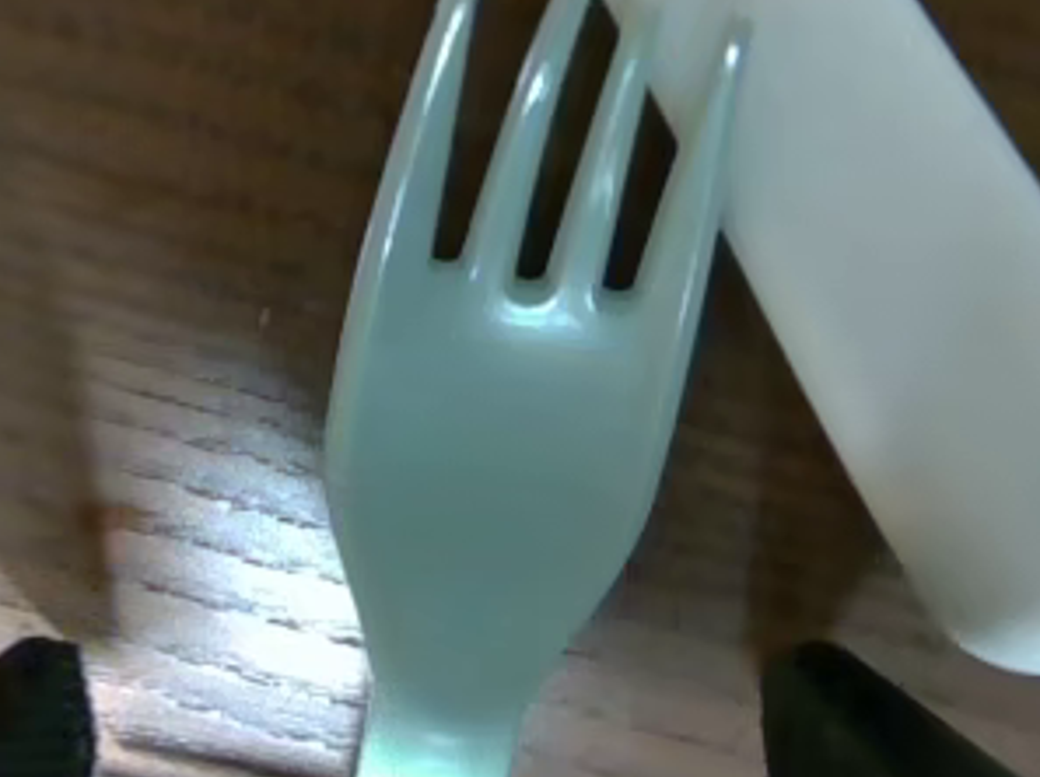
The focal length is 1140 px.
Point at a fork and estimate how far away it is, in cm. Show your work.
Pixel: (512, 379)
Endpoints: (330, 415), (651, 488)
Size in pixels = sqrt((651 - 330)^2 + (488 - 415)^2) = 329 px
Physical size ≈ 2.5 cm
Depth = focal length * physical size / size in pixels = 1140 * 2.5 / 329 = 8.7 cm
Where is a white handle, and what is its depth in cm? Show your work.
Pixel: (978, 379)
Endpoints: (732, 191), (957, 64)
Size in pixels = sqrt((957 - 732)^2 + (191 - 64)^2) = 258 px
Physical size ≈ 1.7 cm
Depth = focal length * physical size / size in pixels = 1140 * 1.7 / 258 = 7.5 cm
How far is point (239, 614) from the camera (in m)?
0.101
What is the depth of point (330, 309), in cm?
8.9
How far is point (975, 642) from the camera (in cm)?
9.0
